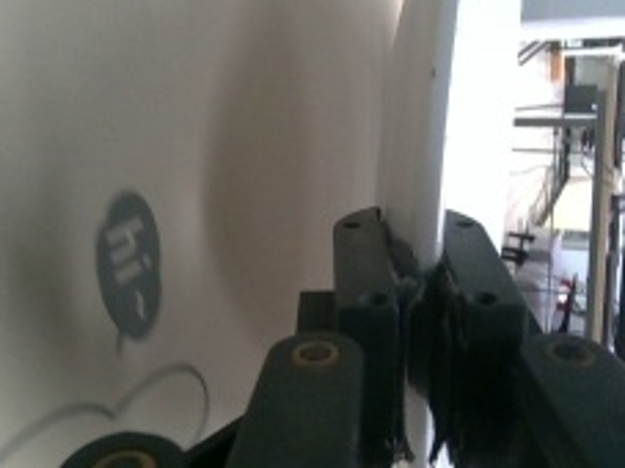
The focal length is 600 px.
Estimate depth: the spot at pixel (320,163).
approx. 19.3 centimetres
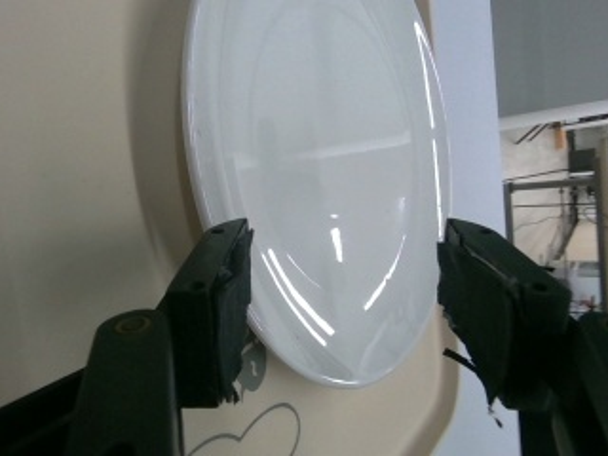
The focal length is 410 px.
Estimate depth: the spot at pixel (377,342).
approx. 19.8 centimetres
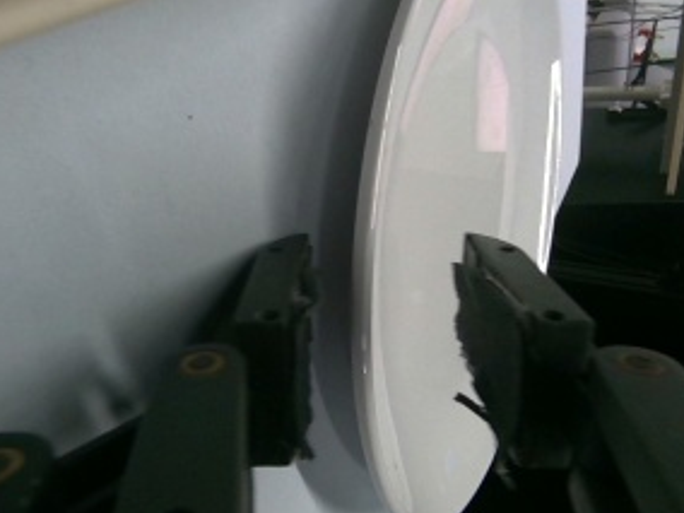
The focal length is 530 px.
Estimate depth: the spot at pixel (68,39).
approx. 6.4 centimetres
